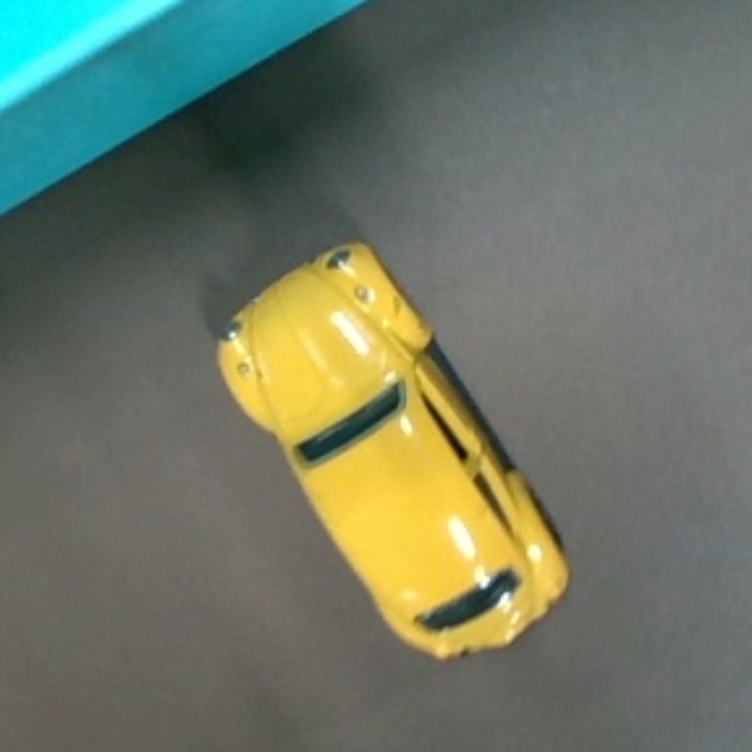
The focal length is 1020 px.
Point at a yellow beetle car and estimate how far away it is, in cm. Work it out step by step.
Position in the image: (334, 365)
Opposite edges: (277, 281), (518, 636)
Size in the image = √((518 − 277)² + (636 − 281)²) = 429 px
Actual size ≈ 10.2 cm
Depth = focal length × actual size / size in the image = 1020 × 10.2 / 429 = 24.3 cm
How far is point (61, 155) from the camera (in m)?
0.226
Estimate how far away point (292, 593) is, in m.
0.275
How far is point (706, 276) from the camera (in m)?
0.244
